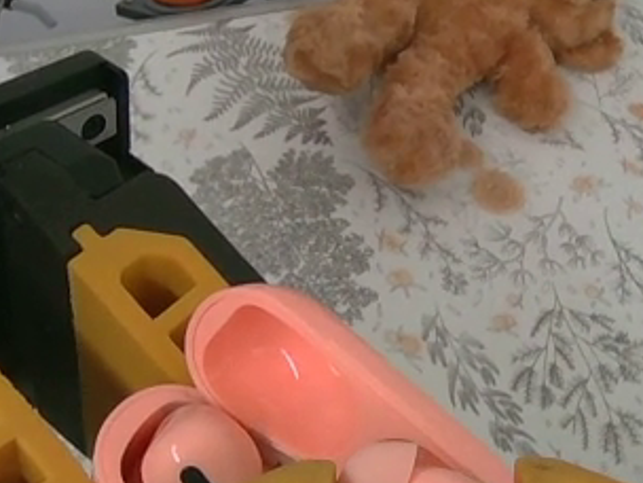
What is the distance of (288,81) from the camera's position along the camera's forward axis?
628 millimetres

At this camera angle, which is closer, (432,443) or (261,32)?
(432,443)

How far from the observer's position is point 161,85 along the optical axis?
61.4 centimetres

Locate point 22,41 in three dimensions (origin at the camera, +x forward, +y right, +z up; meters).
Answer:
(0.706, -0.243, 0.164)

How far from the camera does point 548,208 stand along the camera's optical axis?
0.569m

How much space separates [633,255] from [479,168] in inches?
4.85

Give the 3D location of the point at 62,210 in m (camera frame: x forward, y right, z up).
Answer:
(0.144, -0.043, 0.005)

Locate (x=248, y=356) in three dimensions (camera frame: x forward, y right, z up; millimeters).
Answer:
(128, -11, -17)

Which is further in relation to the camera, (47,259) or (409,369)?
(409,369)

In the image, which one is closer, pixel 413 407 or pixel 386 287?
pixel 413 407

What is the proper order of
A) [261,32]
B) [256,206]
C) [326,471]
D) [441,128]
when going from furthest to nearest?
[261,32] > [256,206] > [441,128] > [326,471]

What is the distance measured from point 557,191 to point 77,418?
1.532ft

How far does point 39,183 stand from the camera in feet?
0.478

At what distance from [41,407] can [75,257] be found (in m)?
0.055

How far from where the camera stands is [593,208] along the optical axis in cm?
57.2

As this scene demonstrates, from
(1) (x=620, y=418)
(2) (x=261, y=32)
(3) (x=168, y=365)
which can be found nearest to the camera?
(3) (x=168, y=365)

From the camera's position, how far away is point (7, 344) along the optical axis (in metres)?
0.174

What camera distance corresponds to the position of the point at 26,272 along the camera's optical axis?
153mm

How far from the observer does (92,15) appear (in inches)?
28.09

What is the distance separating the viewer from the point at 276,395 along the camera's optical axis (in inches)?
5.03

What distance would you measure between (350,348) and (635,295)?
1.488 feet

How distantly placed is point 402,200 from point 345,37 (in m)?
0.116

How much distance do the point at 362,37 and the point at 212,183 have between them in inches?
5.40
